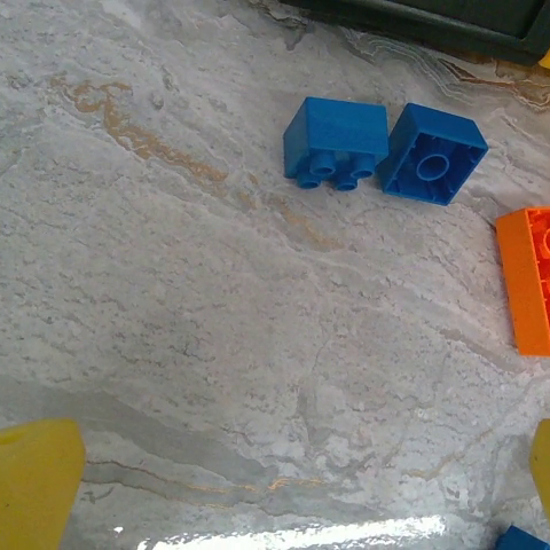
Query: In a vertically flipped version of this photo, is the orange brick near (548, 266) on the left or right?
Result: right
Query: Sliding the blue lego near (336, 140) straight sideways in the image until it meets the orange brick near (548, 266), which direction would it travel: right or left?
Result: right
Query: To crop the orange brick near (548, 266) out of the photo while keeping the blue lego near (336, 140), which edge should you trim from: top or bottom?
Result: bottom
